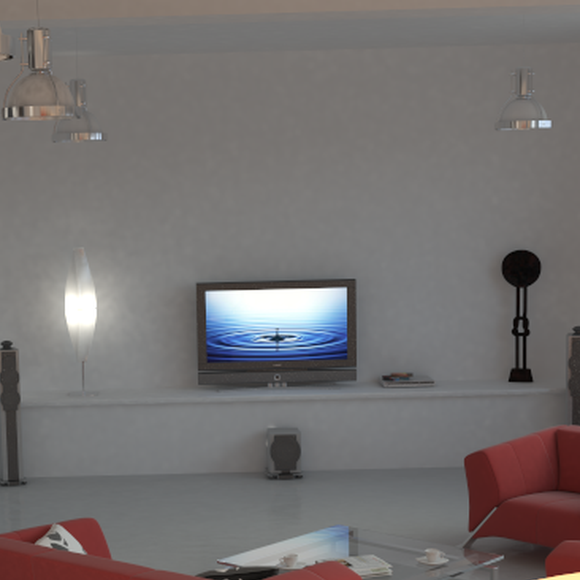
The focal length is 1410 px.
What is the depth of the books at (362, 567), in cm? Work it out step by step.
Edge pixels: (338, 561), (391, 574)
Actual size ≈ 29.7 cm
Apparent size = sqrt((391 - 338)^2 + (574 - 561)^2) = 55 px
Depth = focal length * actual size / apparent size = 1410 * 29.7 / 55 = 761.4 cm
